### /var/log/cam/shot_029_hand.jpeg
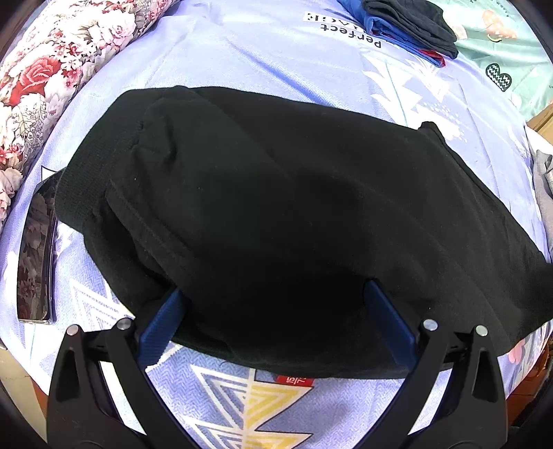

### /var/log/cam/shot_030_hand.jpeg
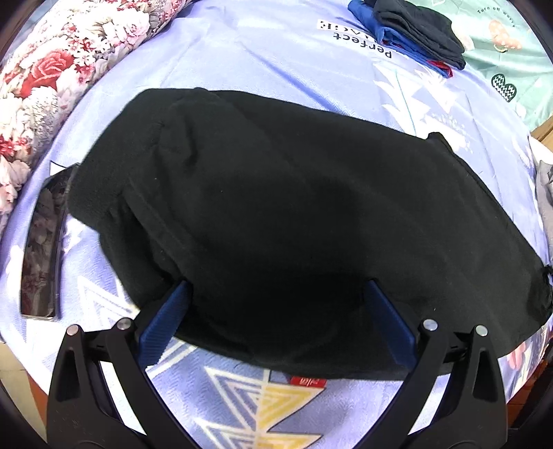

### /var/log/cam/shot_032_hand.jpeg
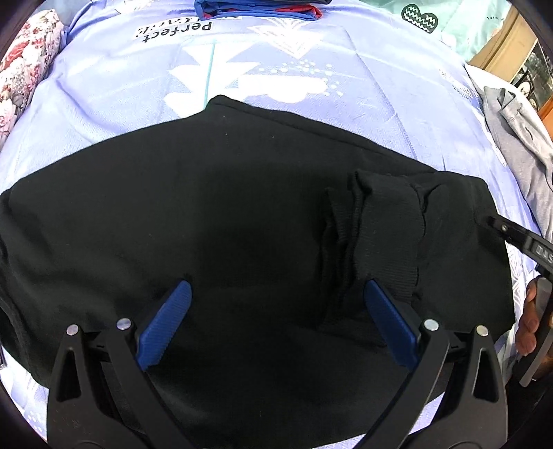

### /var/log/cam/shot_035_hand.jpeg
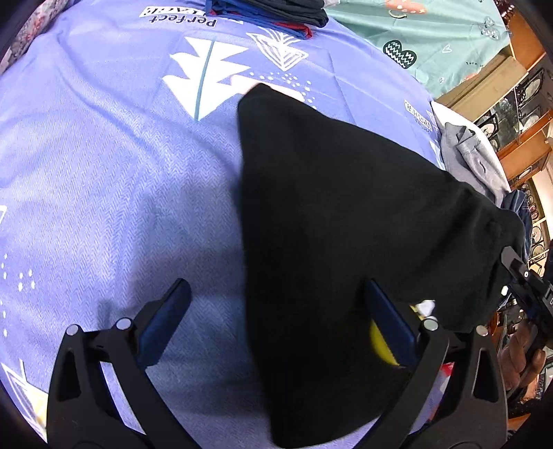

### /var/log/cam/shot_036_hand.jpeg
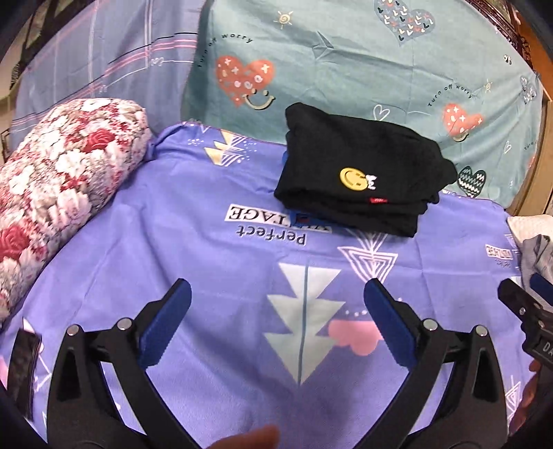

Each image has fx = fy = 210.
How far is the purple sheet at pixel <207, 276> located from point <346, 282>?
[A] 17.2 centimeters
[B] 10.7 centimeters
[A] 17.2 centimeters

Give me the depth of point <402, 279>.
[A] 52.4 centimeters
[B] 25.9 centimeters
[B] 25.9 centimeters

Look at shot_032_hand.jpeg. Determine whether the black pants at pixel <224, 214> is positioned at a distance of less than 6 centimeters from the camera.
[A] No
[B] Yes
[A] No

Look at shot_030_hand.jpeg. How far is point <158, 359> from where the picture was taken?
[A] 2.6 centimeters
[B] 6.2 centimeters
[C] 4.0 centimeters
[B] 6.2 centimeters

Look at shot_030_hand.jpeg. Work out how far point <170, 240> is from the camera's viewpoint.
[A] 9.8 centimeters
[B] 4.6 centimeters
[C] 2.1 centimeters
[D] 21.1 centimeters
[A] 9.8 centimeters

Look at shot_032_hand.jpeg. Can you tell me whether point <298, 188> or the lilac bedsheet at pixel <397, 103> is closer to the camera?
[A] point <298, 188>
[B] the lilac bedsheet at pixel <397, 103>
[A] point <298, 188>

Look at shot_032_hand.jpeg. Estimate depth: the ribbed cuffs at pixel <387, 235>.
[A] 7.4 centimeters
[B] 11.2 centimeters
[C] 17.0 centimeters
[B] 11.2 centimeters

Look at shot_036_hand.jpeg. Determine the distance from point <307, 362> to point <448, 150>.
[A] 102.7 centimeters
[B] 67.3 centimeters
[B] 67.3 centimeters

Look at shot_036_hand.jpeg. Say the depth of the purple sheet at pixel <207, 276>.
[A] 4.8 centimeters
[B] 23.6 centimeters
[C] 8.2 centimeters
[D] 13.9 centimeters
[B] 23.6 centimeters

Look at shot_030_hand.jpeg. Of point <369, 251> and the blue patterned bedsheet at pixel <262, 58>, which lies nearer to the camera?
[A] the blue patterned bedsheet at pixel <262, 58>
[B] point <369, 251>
[B] point <369, 251>

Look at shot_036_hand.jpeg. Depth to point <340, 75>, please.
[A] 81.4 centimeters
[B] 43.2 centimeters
[B] 43.2 centimeters

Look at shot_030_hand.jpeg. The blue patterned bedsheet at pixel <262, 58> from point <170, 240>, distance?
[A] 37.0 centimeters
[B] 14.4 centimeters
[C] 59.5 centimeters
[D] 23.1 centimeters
[D] 23.1 centimeters

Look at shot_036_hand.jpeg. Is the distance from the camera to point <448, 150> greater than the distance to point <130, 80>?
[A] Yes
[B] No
[A] Yes

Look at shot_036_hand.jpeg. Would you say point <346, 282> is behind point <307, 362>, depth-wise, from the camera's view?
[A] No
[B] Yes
[B] Yes

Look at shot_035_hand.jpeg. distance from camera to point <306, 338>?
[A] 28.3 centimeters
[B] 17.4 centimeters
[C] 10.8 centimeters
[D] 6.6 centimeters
[C] 10.8 centimeters

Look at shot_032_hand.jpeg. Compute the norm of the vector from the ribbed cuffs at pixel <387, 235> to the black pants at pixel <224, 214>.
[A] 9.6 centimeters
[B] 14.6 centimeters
[A] 9.6 centimeters

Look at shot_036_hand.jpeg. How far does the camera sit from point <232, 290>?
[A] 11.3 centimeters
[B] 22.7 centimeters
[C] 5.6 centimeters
[B] 22.7 centimeters

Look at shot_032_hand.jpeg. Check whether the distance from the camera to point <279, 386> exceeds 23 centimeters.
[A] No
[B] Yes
[A] No

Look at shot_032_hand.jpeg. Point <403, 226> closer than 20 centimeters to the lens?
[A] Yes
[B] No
[A] Yes

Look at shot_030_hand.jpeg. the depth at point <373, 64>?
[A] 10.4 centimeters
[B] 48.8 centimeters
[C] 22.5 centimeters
[C] 22.5 centimeters

